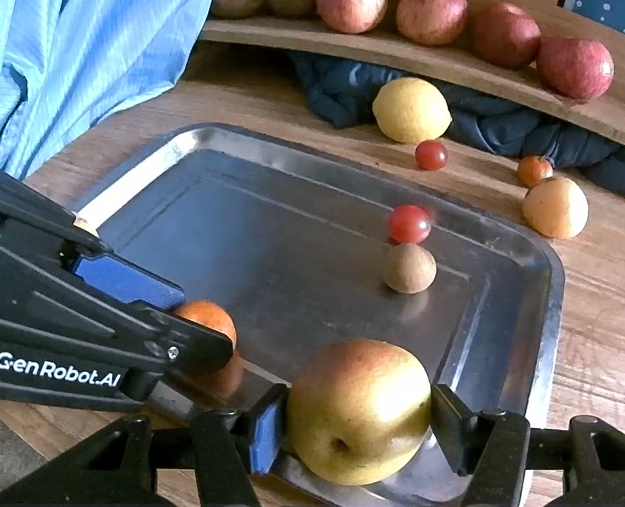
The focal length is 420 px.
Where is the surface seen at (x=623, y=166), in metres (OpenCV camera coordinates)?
(0.280, -0.088, 0.302)

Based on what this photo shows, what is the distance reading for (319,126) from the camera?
1.186 ft

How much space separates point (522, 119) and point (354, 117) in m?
0.15

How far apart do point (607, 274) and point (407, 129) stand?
0.619ft

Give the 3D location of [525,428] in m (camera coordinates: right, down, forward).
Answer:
(0.047, 0.039, 0.080)

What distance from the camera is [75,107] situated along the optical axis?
1.046 ft

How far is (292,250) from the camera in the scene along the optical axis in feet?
0.82

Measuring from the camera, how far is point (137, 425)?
0.08 metres

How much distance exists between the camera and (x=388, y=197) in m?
0.28

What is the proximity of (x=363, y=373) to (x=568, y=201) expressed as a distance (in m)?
0.22

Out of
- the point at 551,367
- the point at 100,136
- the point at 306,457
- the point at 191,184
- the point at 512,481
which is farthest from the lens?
the point at 100,136

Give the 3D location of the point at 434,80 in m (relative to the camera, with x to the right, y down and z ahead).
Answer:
(0.102, -0.153, 0.334)

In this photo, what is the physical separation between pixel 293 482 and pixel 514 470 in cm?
10.3

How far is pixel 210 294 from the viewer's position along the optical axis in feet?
0.74

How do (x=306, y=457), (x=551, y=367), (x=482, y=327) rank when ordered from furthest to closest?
(x=482, y=327)
(x=551, y=367)
(x=306, y=457)

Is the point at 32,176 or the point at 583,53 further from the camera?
the point at 32,176

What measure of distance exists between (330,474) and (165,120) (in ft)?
1.15

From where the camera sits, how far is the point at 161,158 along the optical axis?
306mm

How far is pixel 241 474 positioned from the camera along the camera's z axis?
0.217 feet

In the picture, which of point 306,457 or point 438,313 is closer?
point 306,457

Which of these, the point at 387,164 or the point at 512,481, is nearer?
the point at 512,481

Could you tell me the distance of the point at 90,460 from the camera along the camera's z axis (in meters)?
0.07

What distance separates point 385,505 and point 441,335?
0.323 feet
